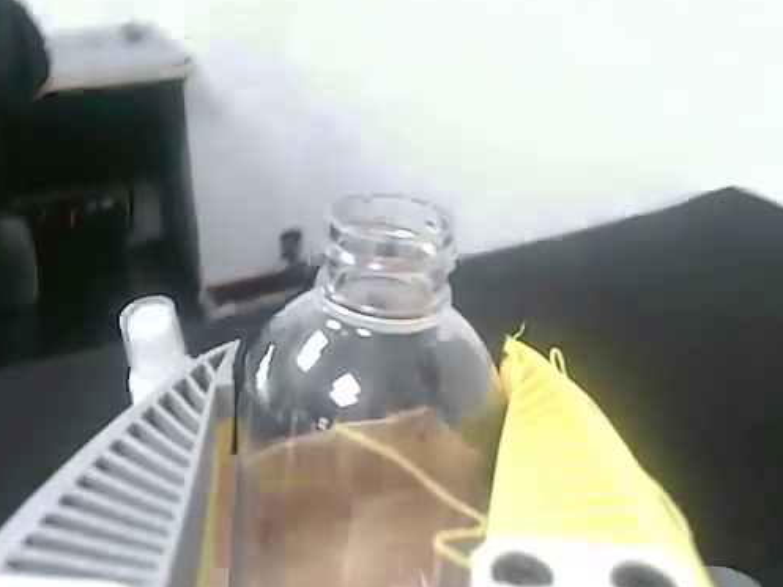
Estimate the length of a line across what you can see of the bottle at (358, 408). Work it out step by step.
Physical size ≈ 4.2 cm
Edge pixels: (239, 404), (503, 413)
Apparent size = √((503 - 239)² + (413 - 404)²) = 264 px
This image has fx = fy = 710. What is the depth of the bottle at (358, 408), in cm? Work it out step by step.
Distance from the camera = focal length · physical size / apparent size = 710 · 4.2 / 264 = 11.3 cm
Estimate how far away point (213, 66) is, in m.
1.666
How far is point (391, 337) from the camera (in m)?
0.108
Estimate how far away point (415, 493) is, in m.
0.105
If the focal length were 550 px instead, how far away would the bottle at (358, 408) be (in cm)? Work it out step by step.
Distance from the camera = focal length · physical size / apparent size = 550 · 4.2 / 264 = 8.8 cm
